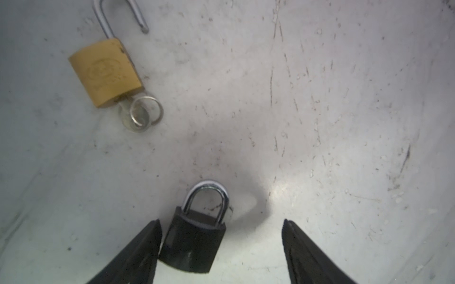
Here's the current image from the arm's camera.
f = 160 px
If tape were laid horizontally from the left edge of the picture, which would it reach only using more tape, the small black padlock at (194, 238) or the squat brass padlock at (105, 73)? the small black padlock
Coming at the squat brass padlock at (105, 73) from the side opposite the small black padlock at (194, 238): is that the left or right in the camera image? left
